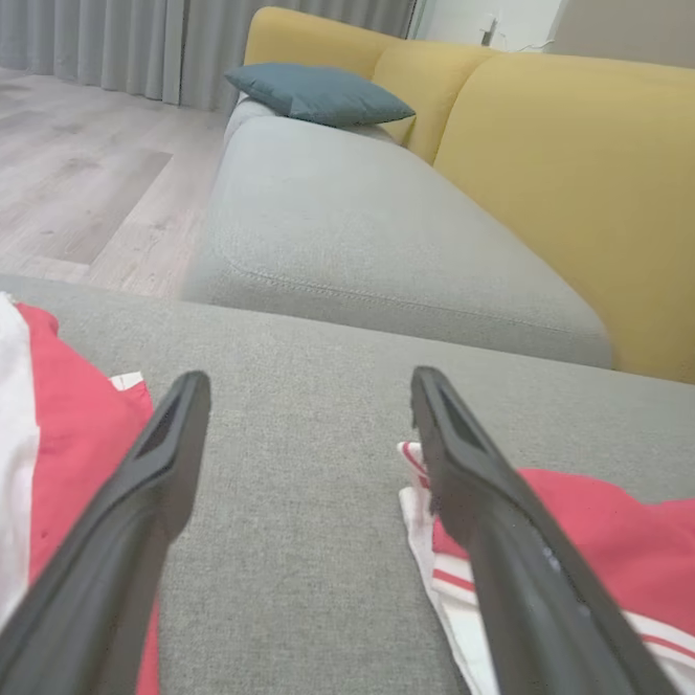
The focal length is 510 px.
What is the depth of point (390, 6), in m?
3.217
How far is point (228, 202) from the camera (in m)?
0.755
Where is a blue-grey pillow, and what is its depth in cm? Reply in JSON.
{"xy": [314, 94], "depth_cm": 153.4}
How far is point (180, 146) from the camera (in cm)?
238.7
